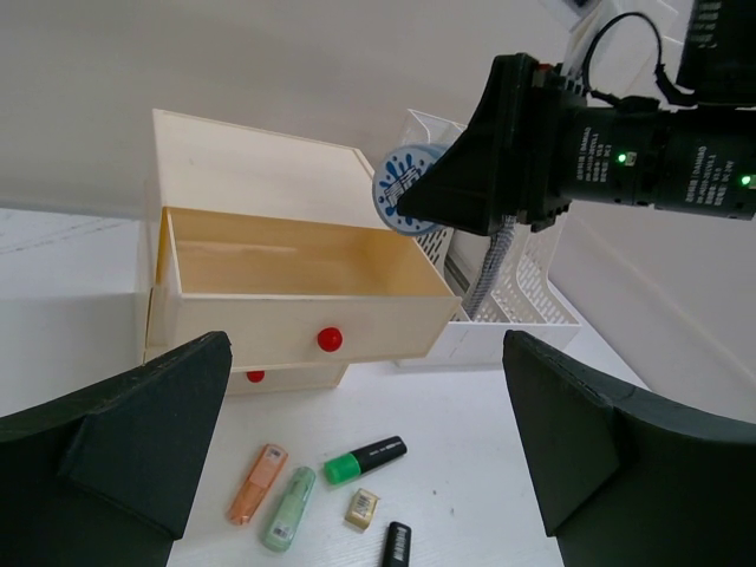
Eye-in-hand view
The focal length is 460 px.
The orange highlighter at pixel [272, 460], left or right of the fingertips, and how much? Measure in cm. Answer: left: 10.3 cm
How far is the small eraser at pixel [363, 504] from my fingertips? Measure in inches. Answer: 14.7 in
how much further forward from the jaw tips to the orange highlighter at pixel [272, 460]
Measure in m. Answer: 0.077 m
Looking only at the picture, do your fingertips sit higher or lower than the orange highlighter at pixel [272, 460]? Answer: higher
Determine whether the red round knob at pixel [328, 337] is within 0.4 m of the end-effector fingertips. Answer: yes
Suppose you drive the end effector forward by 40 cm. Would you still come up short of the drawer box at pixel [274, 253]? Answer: no
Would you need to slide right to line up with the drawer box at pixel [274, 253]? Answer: no
